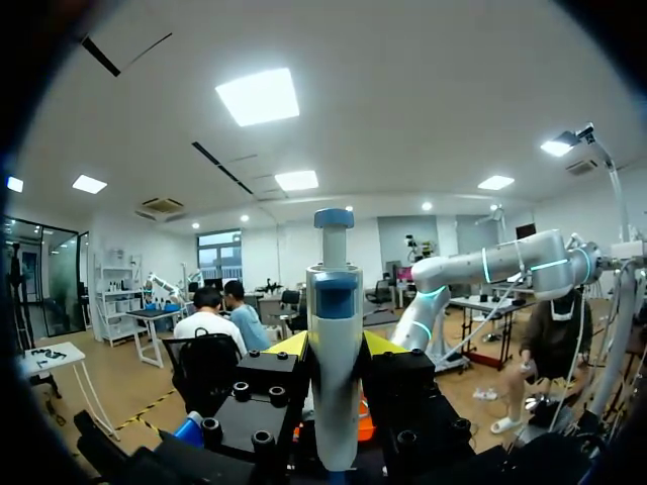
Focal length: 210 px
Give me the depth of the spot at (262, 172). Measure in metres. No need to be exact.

2.74

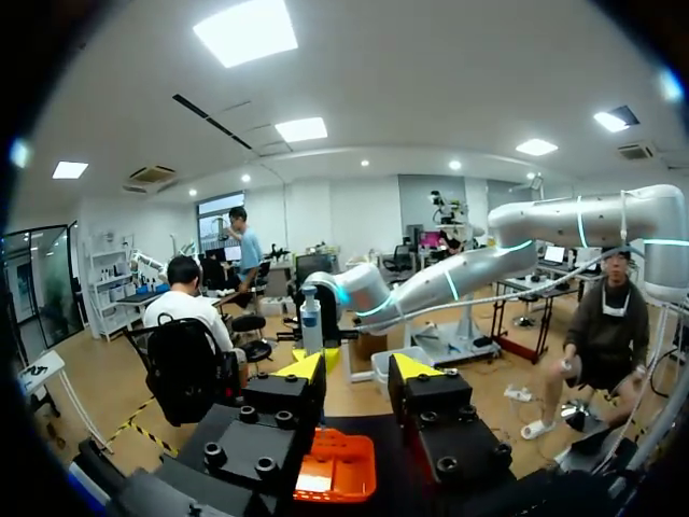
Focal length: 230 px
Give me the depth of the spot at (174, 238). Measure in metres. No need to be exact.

2.17

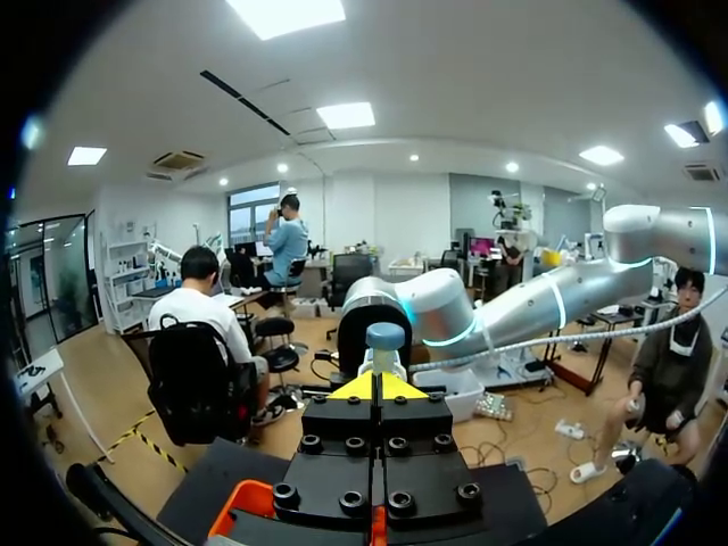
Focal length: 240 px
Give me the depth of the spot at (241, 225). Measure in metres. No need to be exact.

5.15

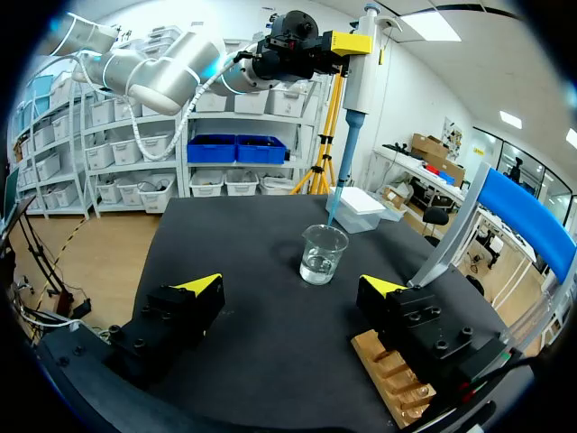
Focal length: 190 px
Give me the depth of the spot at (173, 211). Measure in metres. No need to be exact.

0.41

